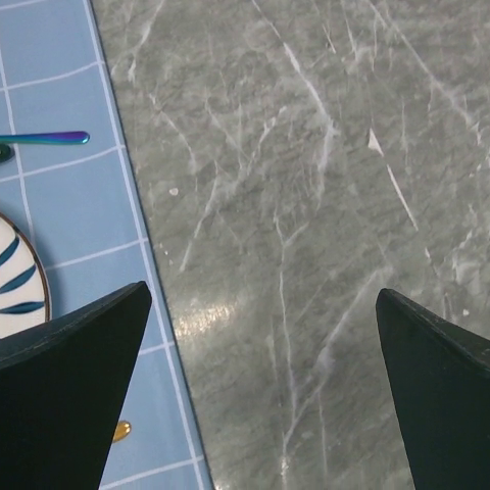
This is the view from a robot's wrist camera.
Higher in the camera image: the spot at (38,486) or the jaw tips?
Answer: In the camera image, the jaw tips appear higher than the spot at (38,486).
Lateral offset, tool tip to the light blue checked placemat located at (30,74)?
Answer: From here, 8.3 in to the left.
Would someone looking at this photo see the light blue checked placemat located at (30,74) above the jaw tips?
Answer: Yes.
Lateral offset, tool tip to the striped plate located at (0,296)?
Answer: From here, 7.8 in to the left.
